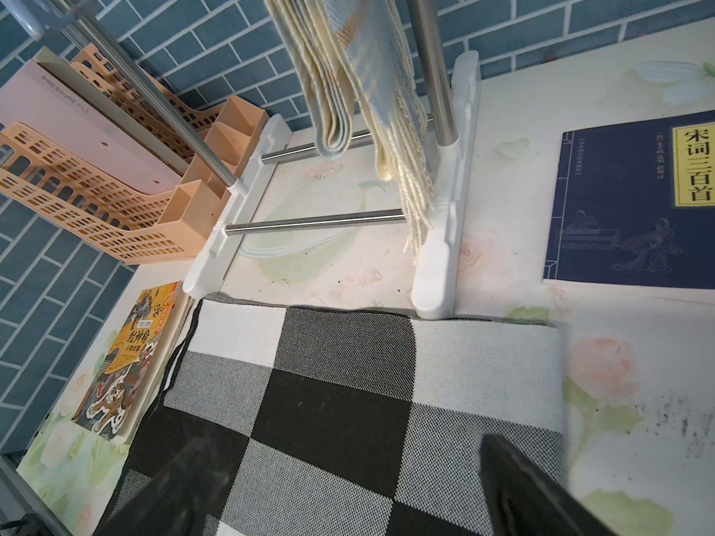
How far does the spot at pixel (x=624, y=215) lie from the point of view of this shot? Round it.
30 centimeters.
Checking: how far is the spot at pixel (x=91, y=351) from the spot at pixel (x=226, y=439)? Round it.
43 centimeters.
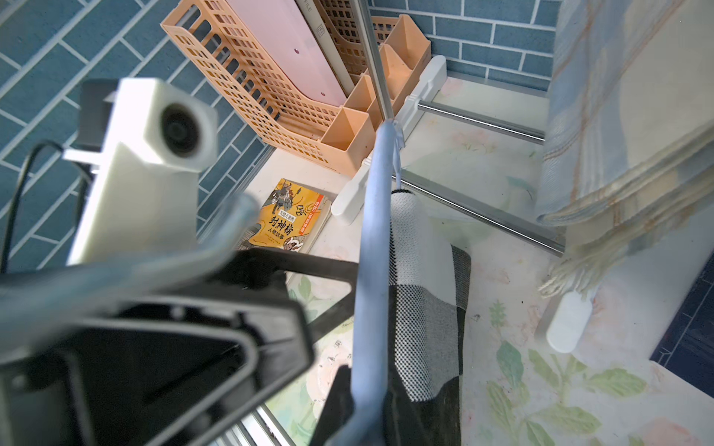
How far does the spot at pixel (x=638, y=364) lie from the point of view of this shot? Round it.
30 centimeters.
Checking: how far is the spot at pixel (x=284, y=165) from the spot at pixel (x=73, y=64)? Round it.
35 centimeters.
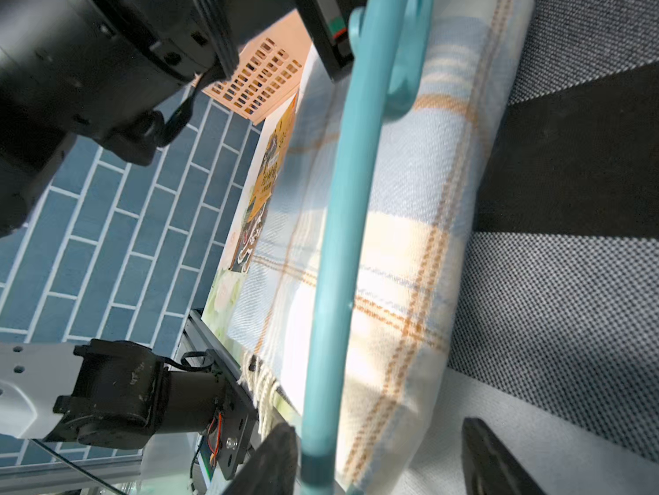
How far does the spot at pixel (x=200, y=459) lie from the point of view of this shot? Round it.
40 centimeters.
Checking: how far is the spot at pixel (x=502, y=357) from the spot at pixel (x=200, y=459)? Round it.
42 centimeters.
